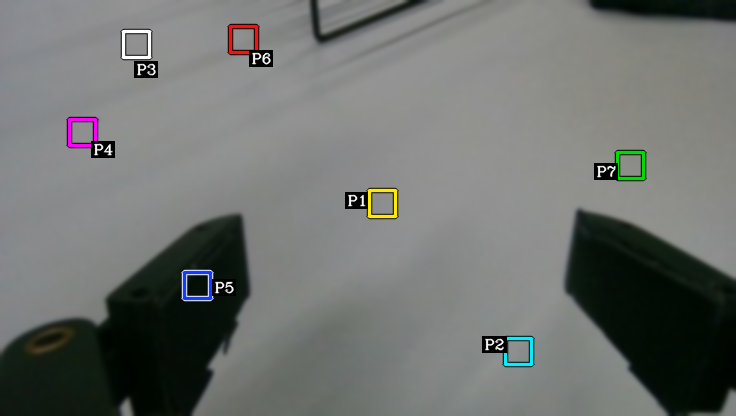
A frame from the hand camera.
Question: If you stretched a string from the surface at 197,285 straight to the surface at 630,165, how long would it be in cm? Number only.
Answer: 20.1

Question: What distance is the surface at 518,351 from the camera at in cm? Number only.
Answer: 12.9

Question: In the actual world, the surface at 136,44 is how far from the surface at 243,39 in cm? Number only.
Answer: 6.4

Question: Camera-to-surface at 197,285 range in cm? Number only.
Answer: 7.1

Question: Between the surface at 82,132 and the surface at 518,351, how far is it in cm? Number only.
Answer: 21.6

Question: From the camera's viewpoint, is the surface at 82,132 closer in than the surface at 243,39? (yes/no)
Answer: yes

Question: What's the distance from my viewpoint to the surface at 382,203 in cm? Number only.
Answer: 16.4

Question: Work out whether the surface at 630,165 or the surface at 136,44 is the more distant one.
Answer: surface at 136,44

